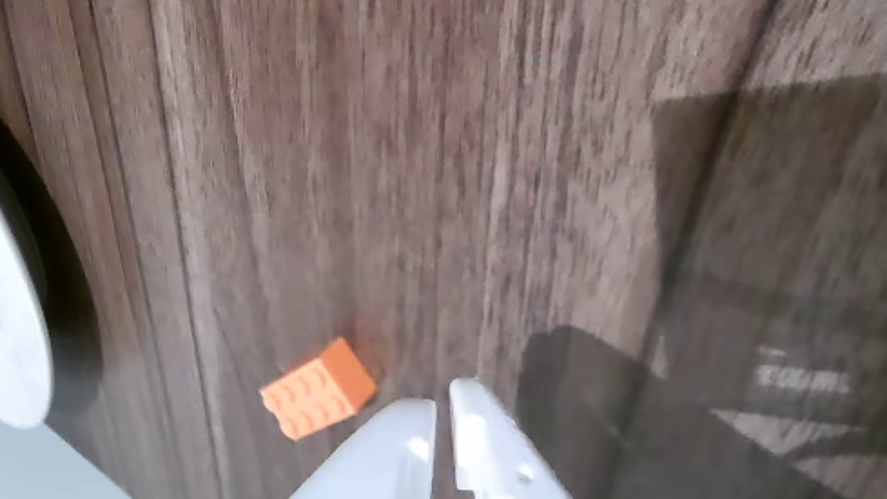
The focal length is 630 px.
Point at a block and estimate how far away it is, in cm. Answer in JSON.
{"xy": [318, 387], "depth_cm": 17.4}
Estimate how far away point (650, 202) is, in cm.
11.3
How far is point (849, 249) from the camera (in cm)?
9.7
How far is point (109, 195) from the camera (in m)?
0.24
